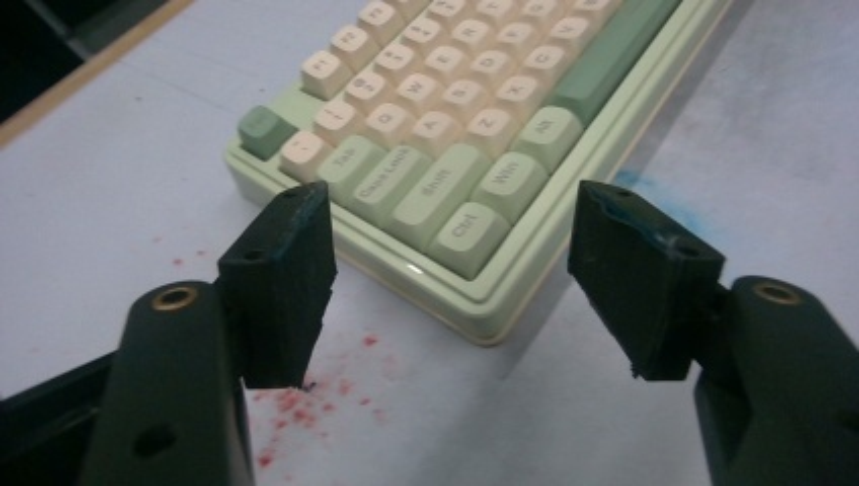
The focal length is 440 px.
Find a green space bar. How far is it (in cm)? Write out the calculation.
Pixel: (588, 84)
Opposite edges: (593, 38), (631, 66)
Span in pixels = sqrt((631 - 593)^2 + (66 - 38)^2) = 47 px
Physical span ≈ 1.8 cm
Distance from the camera = focal length * physical span / span in pixels = 440 * 1.8 / 47 = 16.9 cm
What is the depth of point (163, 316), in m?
0.07
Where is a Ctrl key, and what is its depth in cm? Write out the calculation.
Pixel: (466, 241)
Opposite edges: (448, 268), (490, 208)
Span in pixels = sqrt((490 - 448)^2 + (268 - 208)^2) = 73 px
Physical span ≈ 2.2 cm
Distance from the camera = focal length * physical span / span in pixels = 440 * 2.2 / 73 = 13.3 cm
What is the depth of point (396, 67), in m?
0.18
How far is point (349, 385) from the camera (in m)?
0.15
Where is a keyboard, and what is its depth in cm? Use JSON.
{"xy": [466, 104], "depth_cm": 16.3}
